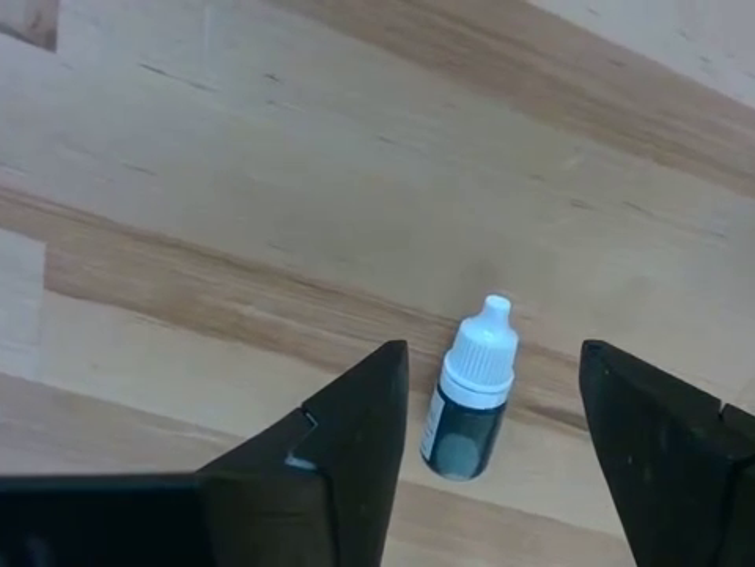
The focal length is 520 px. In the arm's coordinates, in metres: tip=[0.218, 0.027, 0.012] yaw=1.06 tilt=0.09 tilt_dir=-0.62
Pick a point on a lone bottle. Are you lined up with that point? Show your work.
Lone bottle: pixel (471, 411)
Where the gripper would land: (502, 338)
Gap right in the image ≈ -0.007 m
Gap up in the image ≈ -0.018 m
Image right, in the arm's axes = (cos(yaw), sin(yaw)) = (cos(1.06), sin(1.06)) = (0.489, 0.872)
Image up, in the arm's axes = (-sin(yaw), cos(yaw)) = (-0.872, 0.489)
Move = gap right · image right + gap up · image up = -0.007 · (0.489, 0.872) + (-0.018) · (-0.872, 0.489) = (0.012, -0.015) m
Goal = tip + move = (0.218, 0.027) + (0.012, -0.015) = (0.230, 0.012) m
Distance to move = √(0.012² + (-0.015)²) = 0.019 m
Lined up (within 0.02 m)? 0.019 < 0.02, so yes
